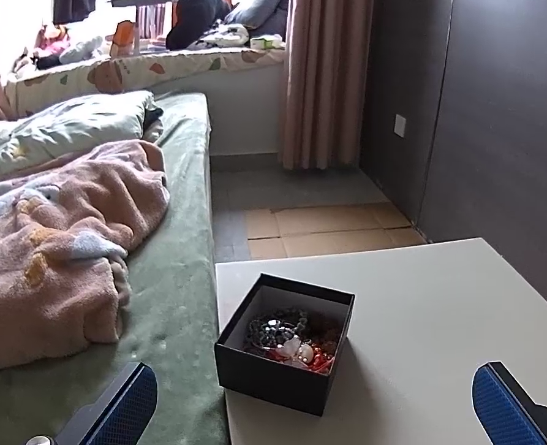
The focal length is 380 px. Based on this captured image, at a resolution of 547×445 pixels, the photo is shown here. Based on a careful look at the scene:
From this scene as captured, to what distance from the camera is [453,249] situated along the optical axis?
549mm

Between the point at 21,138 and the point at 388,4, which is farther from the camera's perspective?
the point at 388,4

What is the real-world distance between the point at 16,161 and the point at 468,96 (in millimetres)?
1330

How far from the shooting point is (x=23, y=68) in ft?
5.556

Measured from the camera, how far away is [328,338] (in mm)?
363

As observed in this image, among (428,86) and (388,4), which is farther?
(388,4)

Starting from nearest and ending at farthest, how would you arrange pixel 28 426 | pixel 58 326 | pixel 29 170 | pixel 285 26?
pixel 28 426 < pixel 58 326 < pixel 29 170 < pixel 285 26

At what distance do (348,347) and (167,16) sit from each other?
2555 millimetres

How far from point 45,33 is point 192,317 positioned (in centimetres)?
262.8

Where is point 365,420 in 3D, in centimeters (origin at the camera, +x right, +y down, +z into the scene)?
(8.1, 17.9, 30.0)

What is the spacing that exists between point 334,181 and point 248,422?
170.0 cm

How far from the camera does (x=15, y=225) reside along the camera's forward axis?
1.526 feet

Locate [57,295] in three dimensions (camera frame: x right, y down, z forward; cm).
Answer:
(-24.0, 7.3, 36.1)

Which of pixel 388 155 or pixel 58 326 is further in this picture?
pixel 388 155

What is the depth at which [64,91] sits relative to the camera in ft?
5.360

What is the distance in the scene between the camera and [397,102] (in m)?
1.556

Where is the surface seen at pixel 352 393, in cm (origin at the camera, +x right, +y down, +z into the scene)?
(7.4, 16.3, 33.0)

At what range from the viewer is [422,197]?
141.7 cm

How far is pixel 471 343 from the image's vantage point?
376 millimetres

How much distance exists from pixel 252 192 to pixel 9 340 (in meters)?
1.509

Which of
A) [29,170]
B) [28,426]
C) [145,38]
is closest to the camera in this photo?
[28,426]

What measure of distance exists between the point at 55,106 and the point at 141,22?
61.35 inches

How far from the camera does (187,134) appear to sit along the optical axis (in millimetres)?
1103
